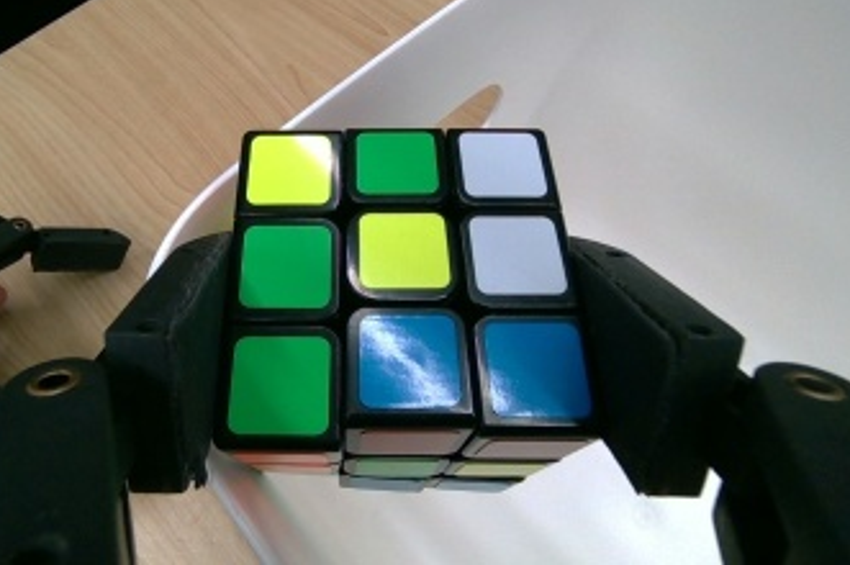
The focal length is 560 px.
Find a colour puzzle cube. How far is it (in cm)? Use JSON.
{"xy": [407, 383], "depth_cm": 8.2}
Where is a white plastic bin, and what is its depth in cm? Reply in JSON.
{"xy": [694, 62], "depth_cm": 16.9}
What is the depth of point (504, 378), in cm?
8.3
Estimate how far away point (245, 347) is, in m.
0.086
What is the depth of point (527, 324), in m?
0.087
